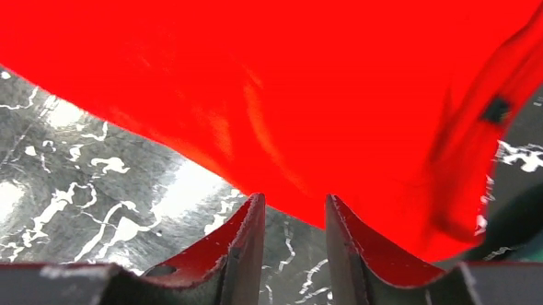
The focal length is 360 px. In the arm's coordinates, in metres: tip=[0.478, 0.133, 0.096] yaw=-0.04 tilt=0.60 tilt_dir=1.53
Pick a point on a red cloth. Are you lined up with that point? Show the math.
Red cloth: at (314, 64)
Going straight down, the gripper lands at: (295, 151)
Gap right in the image: about 0.011 m
Gap up in the image: about 0.053 m
Image right, in the arm's axes = (cos(yaw), sin(yaw)) = (cos(-0.04), sin(-0.04)) = (0.999, -0.040)
Image up, in the arm's axes = (-sin(yaw), cos(yaw)) = (0.040, 0.999)
Move = gap right * image right + gap up * image up = 0.011 * (0.999, -0.040) + 0.053 * (0.040, 0.999) = (0.013, 0.053) m
New position = tip + move = (0.478, 0.133) + (0.013, 0.053) = (0.491, 0.186) m
Distance to move = sqrt(0.013^2 + 0.053^2) = 0.055 m
Lined up (within 0.02 m)? 0.055 >= 0.02, so no
